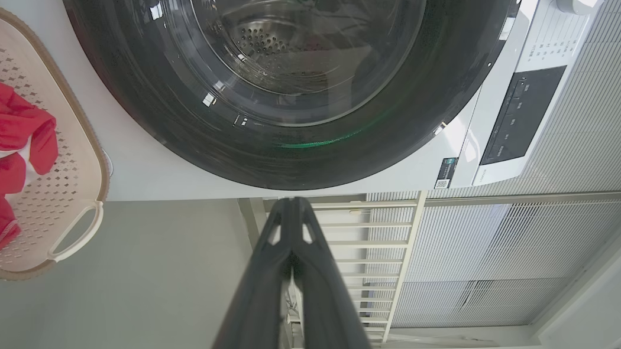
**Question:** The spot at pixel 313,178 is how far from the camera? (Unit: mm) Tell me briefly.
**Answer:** The spot at pixel 313,178 lies at roughly 417 mm from the camera.

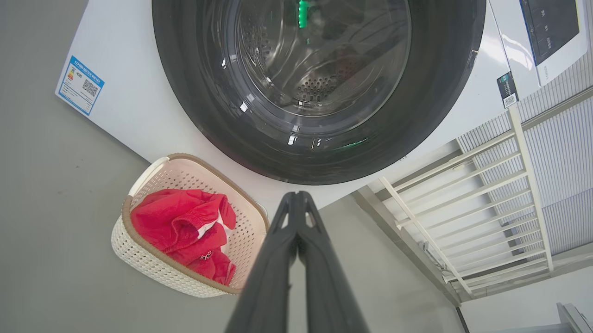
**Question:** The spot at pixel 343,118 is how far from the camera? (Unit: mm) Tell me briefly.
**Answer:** The spot at pixel 343,118 lies at roughly 435 mm from the camera.

